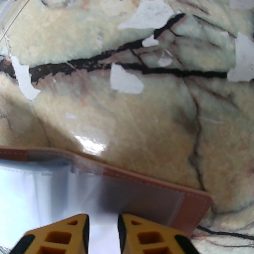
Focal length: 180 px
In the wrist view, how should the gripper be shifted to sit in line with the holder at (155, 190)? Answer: right 0.021 m; up 0.017 m
